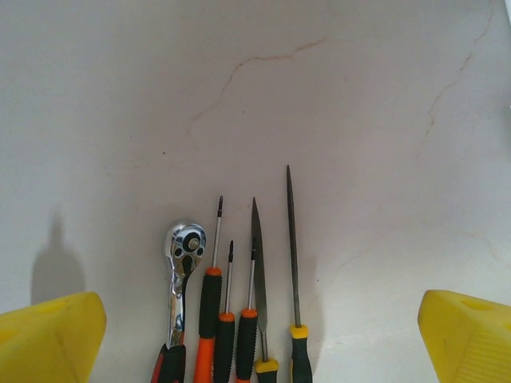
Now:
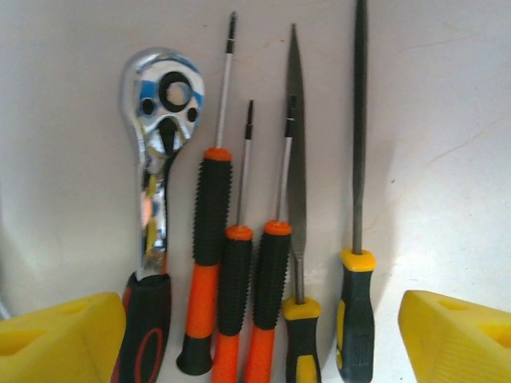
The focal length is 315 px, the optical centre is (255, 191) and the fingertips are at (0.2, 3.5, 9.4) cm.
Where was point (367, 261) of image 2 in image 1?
[304, 331]
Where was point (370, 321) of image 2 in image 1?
[308, 371]
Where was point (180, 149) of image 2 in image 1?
[193, 270]
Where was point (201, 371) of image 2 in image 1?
out of view
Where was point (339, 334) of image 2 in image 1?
[291, 381]
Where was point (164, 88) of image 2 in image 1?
[187, 241]
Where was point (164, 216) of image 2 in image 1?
[183, 310]
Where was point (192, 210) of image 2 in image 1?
[198, 304]
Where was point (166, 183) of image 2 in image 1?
[184, 290]
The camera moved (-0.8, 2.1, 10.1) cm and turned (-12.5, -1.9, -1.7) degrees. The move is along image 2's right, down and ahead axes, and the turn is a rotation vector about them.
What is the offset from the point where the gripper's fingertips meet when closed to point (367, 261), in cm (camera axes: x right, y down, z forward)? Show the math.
Same point in image 1: (304, 331)
Lens distortion: small
With the camera's turn undone = (304, 331) rotated by (12.5, 1.9, 1.7) degrees = (308, 257)
Disparity in x = 308 - 367 = -59 px
Pixels from centre = 308 - 255 = 53 px
Depth = (focal length · move right - pixels from centre · move ahead) / disparity = (315 · (-0.8) - 53 · 10.1) / (-59) = (-252 - 535.3) / (-59) = -787.3 / (-59) = 13.3 cm
Right of the camera = (x - centre x) · depth / focal length = (367 - 255) · 13.3 / 315 = 4.7 cm
Down from the camera = (y - centre y) · depth / focal length = (261 - 191) · 13.3 / 315 = 3.0 cm
From the fingertips = (right, down, depth) - fingertips = (4.7, 3.0, 13.3) - (0.2, 3.5, 9.4) = (4.5, -0.5, 3.9) cm
Would the fingertips close on that exact spot? no
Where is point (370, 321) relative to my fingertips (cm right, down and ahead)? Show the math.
Same point in image 1: (308, 371)
Lens distortion: small
With the camera's turn undone = (308, 371) rotated by (12.5, 1.9, 1.7) degrees = (310, 291)
Disparity in x = 310 - 370 = -60 px
Pixels from centre = 310 - 255 = 55 px
Depth = (focal length · move right - pixels from centre · move ahead) / disparity = (315 · (-0.8) - 55 · 10.1) / (-60) = (-252 - 555.5) / (-60) = -807.5 / (-60) = 13.5 cm
Right of the camera = (x - centre x) · depth / focal length = (370 - 255) · 13.5 / 315 = 4.9 cm
Down from the camera = (y - centre y) · depth / focal length = (321 - 191) · 13.5 / 315 = 5.6 cm
From the fingertips = (right, down, depth) - fingertips = (4.9, 5.6, 13.5) - (0.2, 3.5, 9.4) = (4.7, 2.1, 4.1) cm
Would the fingertips close on that exact spot? no
